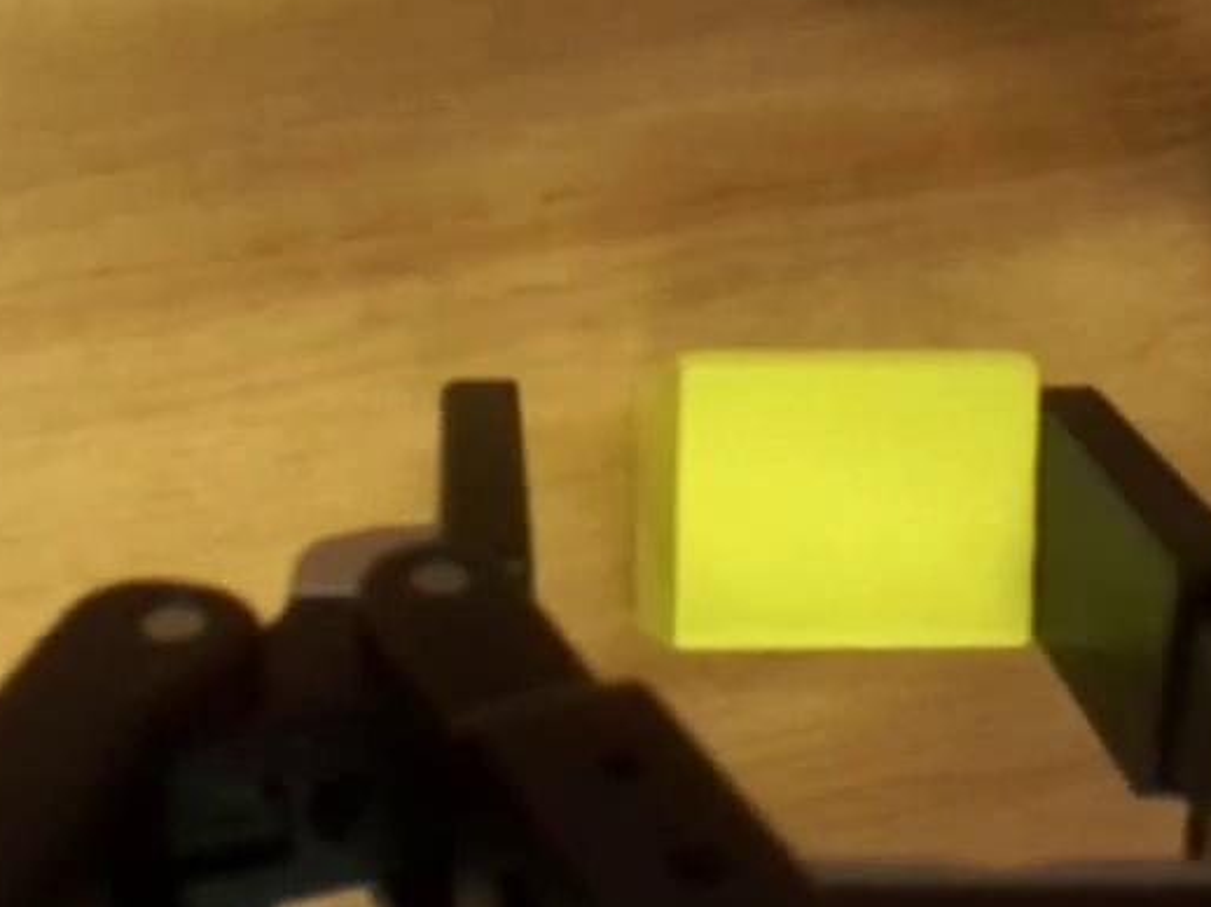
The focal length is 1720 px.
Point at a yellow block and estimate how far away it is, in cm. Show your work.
Location: (840, 459)
Opposite edges: (839, 354), (839, 646)
Apparent size = 646 − 354 = 292 px
True size ≈ 2.7 cm
Distance = focal length × true size ÷ apparent size = 1720 × 2.7 ÷ 292 = 15.9 cm
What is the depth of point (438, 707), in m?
0.11
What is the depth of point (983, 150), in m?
0.18
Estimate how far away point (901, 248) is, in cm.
18.6
